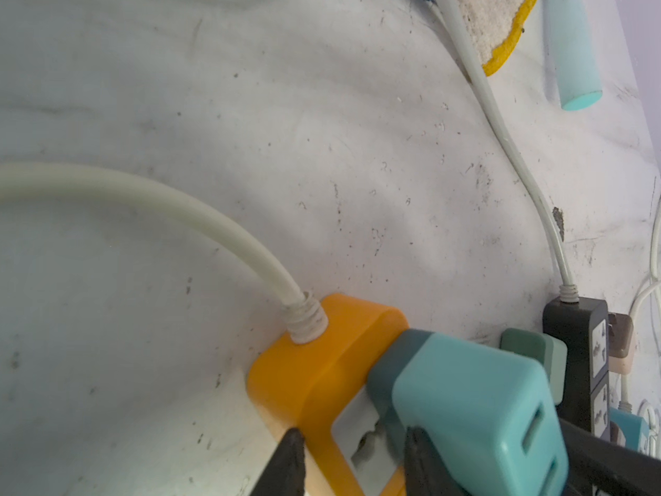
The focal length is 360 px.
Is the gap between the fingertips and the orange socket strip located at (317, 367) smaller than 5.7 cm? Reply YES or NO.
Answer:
YES.
